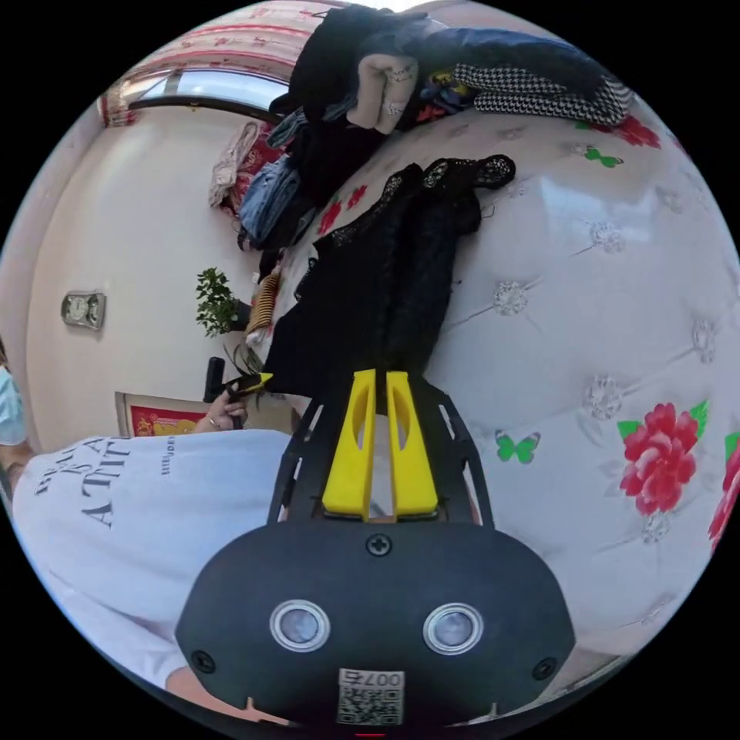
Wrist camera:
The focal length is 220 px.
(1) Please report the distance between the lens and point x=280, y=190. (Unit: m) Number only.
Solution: 0.605
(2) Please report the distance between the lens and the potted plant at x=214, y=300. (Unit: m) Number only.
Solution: 1.140
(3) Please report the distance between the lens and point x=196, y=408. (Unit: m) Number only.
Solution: 1.696
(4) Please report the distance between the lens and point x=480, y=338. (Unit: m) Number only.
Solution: 0.208
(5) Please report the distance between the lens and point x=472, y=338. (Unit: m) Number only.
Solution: 0.215
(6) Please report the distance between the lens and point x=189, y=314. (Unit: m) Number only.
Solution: 1.350
